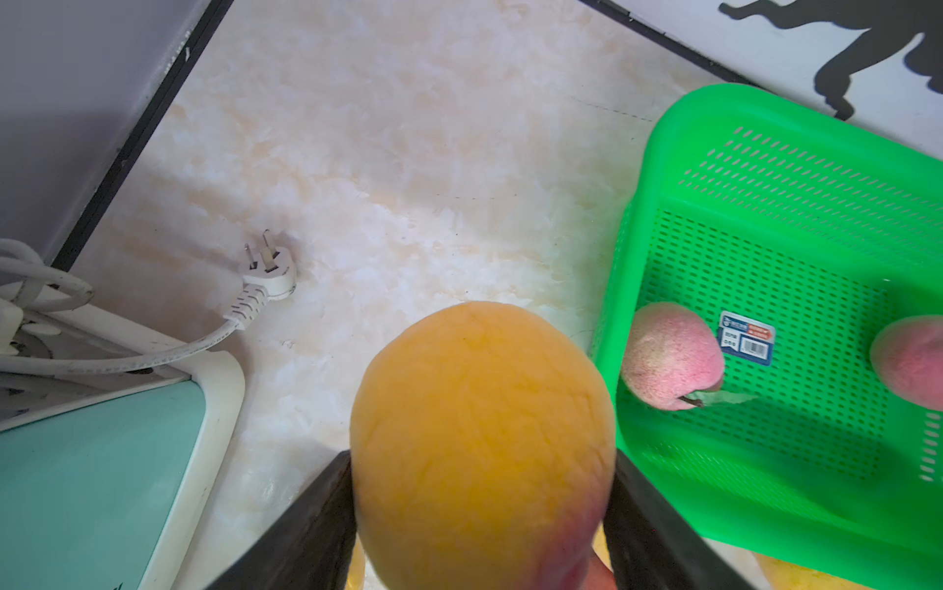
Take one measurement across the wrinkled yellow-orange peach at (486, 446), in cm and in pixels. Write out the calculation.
True size ≈ 6.2 cm
Edge pixels: (350, 446), (614, 446)
Apparent size = 614 - 350 = 264 px
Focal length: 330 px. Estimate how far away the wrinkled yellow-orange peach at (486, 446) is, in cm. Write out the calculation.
Distance from the camera = focal length * true size / apparent size = 330 * 6.2 / 264 = 7.8 cm
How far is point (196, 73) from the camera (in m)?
0.284
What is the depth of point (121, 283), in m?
0.262
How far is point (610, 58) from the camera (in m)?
0.319
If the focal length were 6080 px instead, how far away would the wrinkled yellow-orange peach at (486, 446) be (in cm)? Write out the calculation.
Distance from the camera = focal length * true size / apparent size = 6080 * 6.2 / 264 = 142.8 cm
